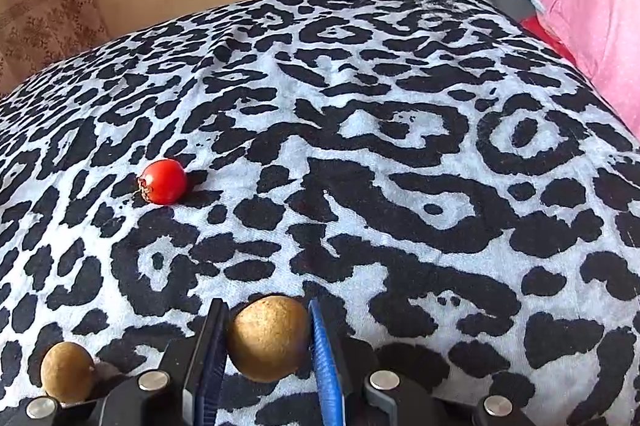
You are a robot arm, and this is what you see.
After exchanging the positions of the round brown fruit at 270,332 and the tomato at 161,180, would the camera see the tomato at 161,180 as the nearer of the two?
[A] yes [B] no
[A]
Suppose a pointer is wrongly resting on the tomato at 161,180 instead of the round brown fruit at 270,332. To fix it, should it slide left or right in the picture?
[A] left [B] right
[B]
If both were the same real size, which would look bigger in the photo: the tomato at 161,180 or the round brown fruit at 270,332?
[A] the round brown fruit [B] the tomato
[A]
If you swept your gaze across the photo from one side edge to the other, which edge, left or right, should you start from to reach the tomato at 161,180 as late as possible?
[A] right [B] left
[A]
